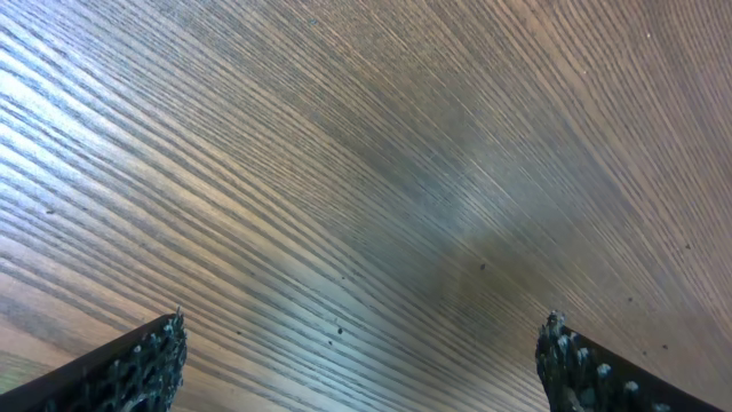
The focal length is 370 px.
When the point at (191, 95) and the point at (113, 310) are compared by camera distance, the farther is the point at (113, 310).
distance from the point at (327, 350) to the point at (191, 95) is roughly 0.159 meters
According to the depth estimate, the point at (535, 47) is 0.163 meters from the camera.
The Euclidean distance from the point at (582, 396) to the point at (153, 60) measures 0.169 meters.
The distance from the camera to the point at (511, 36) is 0.159 meters.
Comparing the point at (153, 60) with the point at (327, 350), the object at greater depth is the point at (327, 350).
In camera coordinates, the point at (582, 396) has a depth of 0.080 meters.
